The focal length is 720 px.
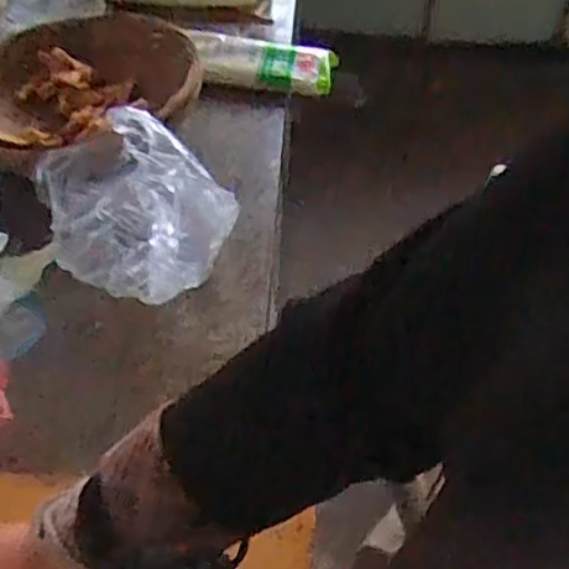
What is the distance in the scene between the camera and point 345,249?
138.1cm

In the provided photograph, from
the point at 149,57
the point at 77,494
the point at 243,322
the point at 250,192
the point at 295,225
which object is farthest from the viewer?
the point at 295,225

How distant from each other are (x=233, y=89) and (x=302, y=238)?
1.258 feet

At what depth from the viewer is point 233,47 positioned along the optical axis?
1043 millimetres

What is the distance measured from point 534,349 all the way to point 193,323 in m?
0.512

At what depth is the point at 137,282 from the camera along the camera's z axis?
77.2cm

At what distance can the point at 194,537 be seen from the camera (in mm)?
394

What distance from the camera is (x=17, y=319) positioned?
2.552 ft

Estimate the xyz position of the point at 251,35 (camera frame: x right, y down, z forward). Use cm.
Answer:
(-4.7, -36.6, 112.6)

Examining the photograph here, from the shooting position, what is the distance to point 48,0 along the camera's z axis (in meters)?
1.107

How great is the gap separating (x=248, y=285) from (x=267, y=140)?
0.864ft

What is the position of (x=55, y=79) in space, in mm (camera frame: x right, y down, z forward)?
(-297, -262, 993)

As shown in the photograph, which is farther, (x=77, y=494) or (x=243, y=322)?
(x=243, y=322)

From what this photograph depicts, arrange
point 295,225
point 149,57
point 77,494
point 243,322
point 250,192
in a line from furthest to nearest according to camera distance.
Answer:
point 295,225 > point 149,57 > point 250,192 > point 243,322 > point 77,494

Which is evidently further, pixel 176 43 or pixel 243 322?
pixel 176 43

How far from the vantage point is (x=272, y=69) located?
3.449 ft

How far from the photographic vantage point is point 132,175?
781 millimetres

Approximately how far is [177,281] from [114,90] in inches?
13.75

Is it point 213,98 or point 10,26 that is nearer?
point 213,98

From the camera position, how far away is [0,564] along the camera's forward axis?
0.439 metres

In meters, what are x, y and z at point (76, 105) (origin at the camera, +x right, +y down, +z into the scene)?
(-0.265, -0.224, 0.971)

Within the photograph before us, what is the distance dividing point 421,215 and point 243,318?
66.1 cm

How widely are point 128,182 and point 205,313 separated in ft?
0.522
